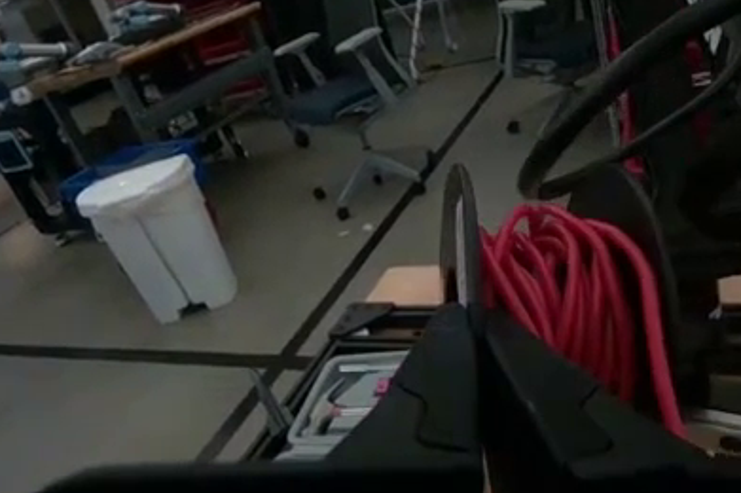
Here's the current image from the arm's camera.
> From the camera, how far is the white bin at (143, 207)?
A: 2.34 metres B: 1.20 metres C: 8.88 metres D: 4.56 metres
A
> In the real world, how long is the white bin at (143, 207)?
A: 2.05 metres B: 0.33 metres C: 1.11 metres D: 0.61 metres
D
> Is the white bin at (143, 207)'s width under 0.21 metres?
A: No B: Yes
A
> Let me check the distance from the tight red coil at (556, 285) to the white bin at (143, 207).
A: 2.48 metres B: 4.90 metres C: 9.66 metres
A
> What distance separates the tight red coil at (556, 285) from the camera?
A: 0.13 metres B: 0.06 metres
A
